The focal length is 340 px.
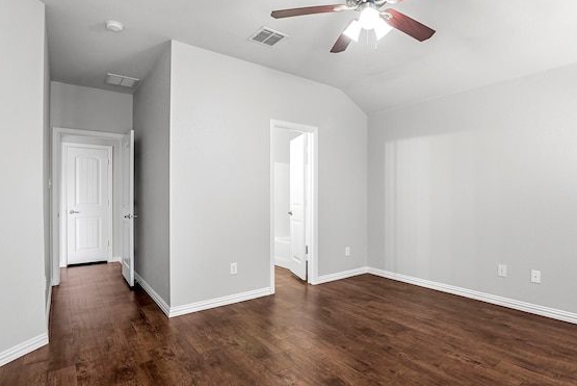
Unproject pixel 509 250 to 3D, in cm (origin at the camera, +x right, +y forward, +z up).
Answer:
(237, 352, -61)

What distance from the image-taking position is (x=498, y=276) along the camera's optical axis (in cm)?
361

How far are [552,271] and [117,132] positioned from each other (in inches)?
224

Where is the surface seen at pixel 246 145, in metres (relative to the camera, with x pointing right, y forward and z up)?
(-0.47, 3.89, 0.54)

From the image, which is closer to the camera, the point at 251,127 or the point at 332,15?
the point at 332,15

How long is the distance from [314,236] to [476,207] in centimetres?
198

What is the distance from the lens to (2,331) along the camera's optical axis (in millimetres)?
2512

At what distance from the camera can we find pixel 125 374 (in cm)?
235

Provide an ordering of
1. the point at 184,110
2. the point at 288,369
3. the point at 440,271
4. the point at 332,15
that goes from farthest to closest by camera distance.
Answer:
the point at 440,271 → the point at 184,110 → the point at 332,15 → the point at 288,369

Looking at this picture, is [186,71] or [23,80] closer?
[23,80]

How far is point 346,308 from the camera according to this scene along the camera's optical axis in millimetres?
3546

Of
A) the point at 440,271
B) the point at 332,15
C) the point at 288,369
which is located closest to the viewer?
the point at 288,369

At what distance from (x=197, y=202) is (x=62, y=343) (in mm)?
1599

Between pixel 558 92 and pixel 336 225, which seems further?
pixel 336 225

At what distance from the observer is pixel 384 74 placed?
405 centimetres

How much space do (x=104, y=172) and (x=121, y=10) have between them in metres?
4.16

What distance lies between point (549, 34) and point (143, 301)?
189 inches

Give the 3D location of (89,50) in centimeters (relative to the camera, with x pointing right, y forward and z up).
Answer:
(-209, 368, 150)

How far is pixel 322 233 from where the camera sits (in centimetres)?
456

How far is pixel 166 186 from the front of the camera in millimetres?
3487

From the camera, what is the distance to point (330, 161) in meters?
4.67

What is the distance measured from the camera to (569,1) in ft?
8.08

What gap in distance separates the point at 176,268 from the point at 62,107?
3078 mm
